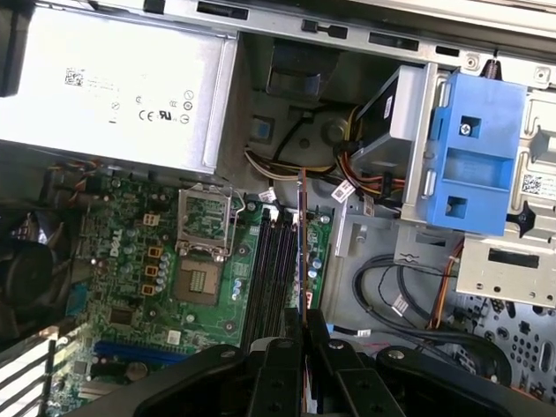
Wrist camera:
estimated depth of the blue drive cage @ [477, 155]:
7.3 inches
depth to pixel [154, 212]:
13.2 inches
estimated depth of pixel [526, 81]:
7.4 inches
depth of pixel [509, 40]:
7.2 inches
